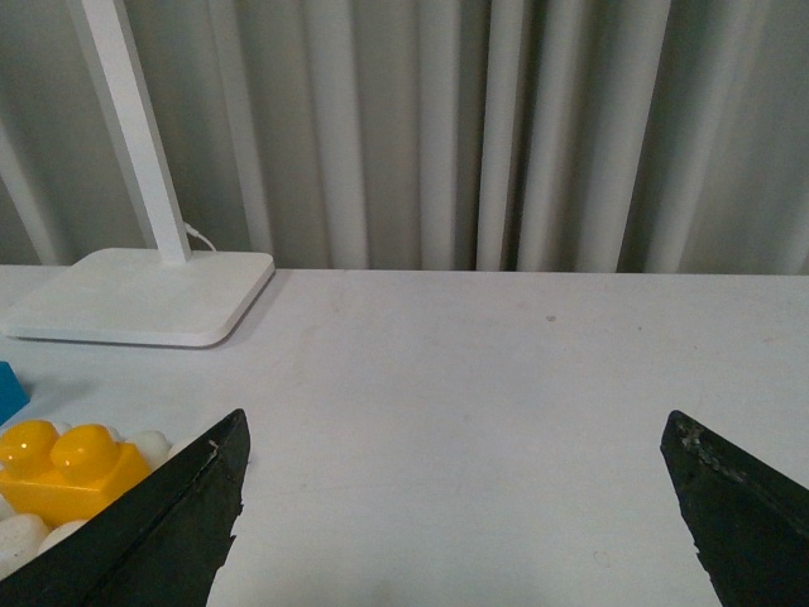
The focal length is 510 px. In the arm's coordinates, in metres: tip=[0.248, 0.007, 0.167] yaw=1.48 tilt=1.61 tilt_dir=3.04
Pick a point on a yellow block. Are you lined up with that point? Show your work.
Yellow block: pixel (63, 479)
Spot straight below the gripper: below the image
Offset right in the image ≈ -0.174 m
Offset up in the image ≈ 0.095 m
Image right, in the arm's axes = (cos(yaw), sin(yaw)) = (cos(1.48), sin(1.48)) = (0.091, 0.996)
Image up, in the arm's axes = (-sin(yaw), cos(yaw)) = (-0.996, 0.091)
Move = offset right × image right + offset up × image up = -0.174 × (0.091, 0.996) + 0.095 × (-0.996, 0.091) = (-0.110, -0.165) m
Target = tip + move = (0.248, 0.007) + (-0.110, -0.165) = (0.138, -0.158) m
Length of the move = √((-0.110)² + (-0.165)²) = 0.198 m
Lined up (within 0.02 m)? 0.198 ≥ 0.02, so no
